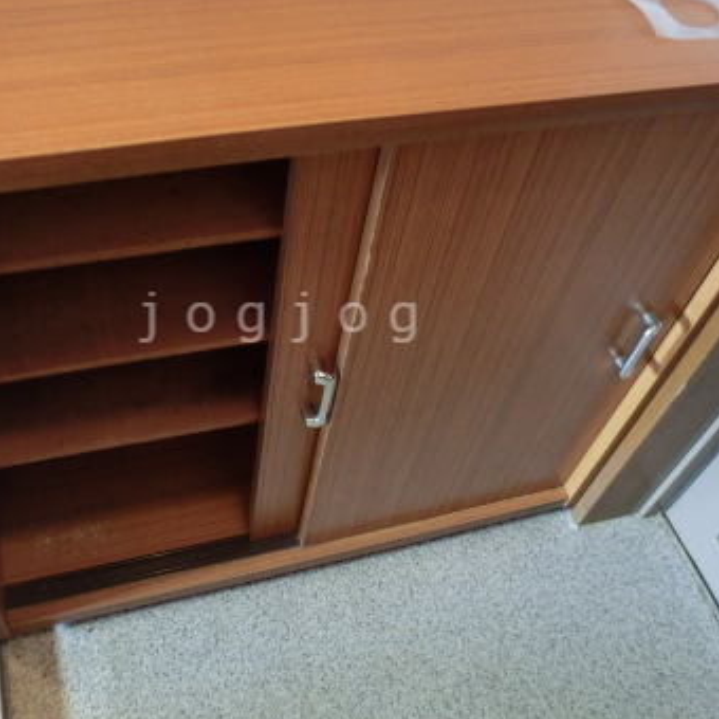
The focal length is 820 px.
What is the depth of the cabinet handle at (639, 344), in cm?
113.9
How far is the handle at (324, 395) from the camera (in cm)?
107.1
